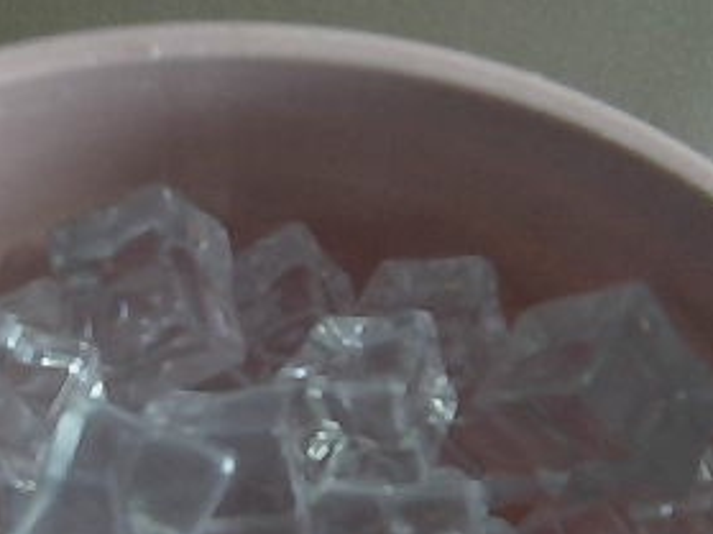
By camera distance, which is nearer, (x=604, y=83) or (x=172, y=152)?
(x=172, y=152)

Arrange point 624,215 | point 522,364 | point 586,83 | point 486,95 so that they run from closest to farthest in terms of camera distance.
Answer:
point 486,95 < point 624,215 < point 522,364 < point 586,83

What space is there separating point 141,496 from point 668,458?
0.071 metres

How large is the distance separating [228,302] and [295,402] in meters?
0.021

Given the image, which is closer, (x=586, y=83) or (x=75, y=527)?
(x=75, y=527)

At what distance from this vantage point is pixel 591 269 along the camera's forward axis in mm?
165

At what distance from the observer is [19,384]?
0.154 meters

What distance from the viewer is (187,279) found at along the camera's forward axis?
0.170 metres

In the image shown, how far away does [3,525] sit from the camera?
0.517 feet

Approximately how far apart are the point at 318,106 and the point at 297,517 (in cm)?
5.7

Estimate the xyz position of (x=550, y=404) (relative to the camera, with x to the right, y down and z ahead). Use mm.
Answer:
(26, 19, 164)

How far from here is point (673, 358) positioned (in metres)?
0.164

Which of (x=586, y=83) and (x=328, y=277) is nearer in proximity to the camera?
(x=328, y=277)

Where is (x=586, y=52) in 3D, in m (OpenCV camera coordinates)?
(0.044, -0.041, 0.238)

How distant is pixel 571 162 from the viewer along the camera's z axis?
139 millimetres

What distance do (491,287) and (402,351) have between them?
2.2 cm

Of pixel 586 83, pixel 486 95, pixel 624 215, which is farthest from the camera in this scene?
pixel 586 83

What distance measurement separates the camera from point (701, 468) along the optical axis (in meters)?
0.165

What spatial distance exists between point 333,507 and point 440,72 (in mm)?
64

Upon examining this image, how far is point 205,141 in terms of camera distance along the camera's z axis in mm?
149

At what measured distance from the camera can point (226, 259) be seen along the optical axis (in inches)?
7.04

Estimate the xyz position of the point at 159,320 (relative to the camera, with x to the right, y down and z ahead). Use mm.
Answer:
(-28, 8, 168)
